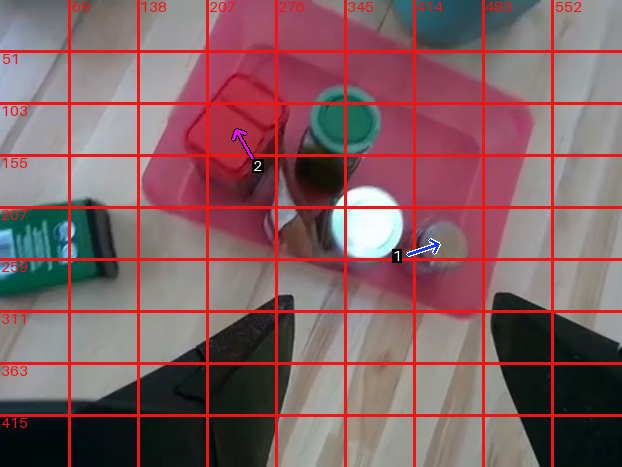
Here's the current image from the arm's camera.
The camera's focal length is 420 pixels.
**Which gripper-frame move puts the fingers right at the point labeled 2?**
88 mm to the left, 28 mm up and 180 mm forward

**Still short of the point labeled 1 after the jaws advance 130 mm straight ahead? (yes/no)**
yes

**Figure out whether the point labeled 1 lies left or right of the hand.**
right

